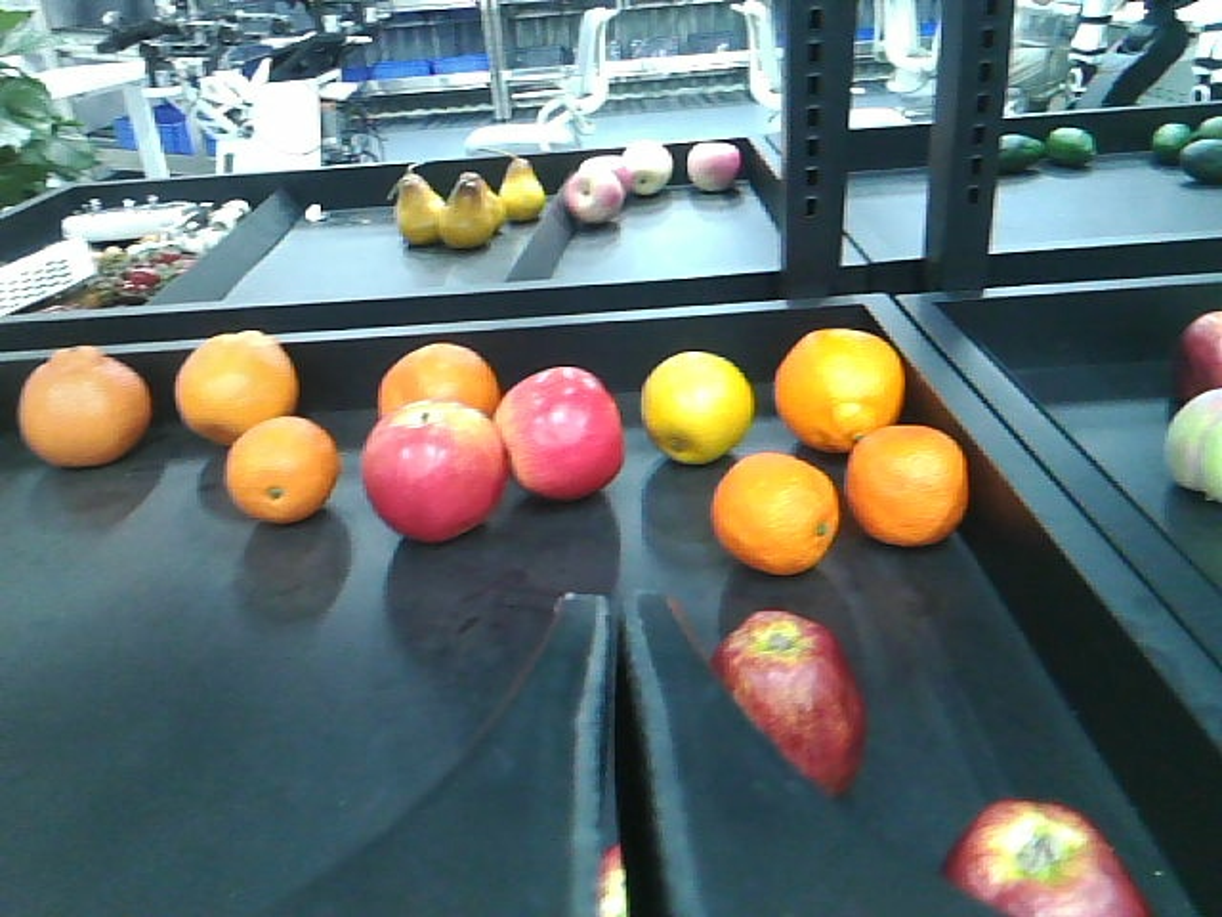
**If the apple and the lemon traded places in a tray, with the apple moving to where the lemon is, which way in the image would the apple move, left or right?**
left

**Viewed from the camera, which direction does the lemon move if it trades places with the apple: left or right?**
right

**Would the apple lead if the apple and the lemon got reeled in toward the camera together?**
yes

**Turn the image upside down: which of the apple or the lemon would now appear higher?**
the apple

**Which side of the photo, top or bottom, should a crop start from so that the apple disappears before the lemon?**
bottom

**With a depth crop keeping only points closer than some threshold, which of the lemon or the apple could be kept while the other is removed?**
the apple

